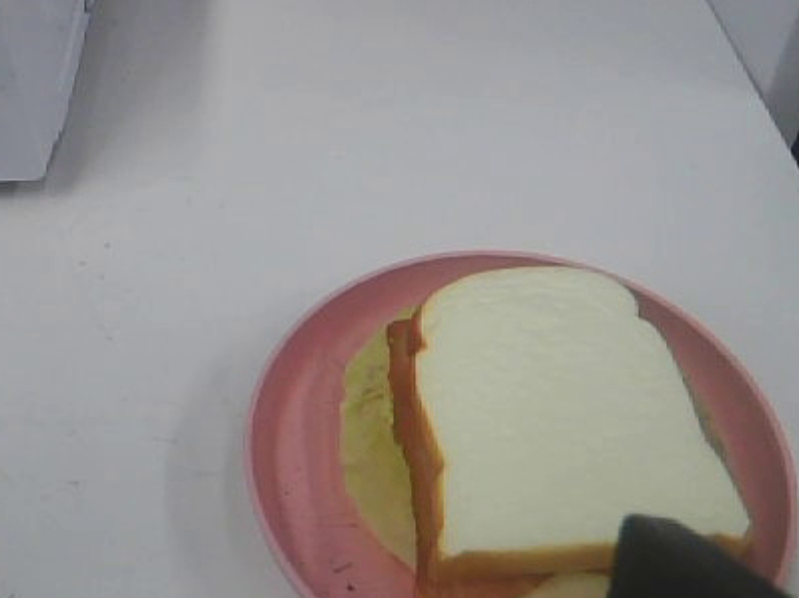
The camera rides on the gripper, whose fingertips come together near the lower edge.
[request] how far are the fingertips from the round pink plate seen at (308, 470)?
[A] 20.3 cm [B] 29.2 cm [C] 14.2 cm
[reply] B
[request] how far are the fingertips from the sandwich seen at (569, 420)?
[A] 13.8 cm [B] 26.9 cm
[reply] B
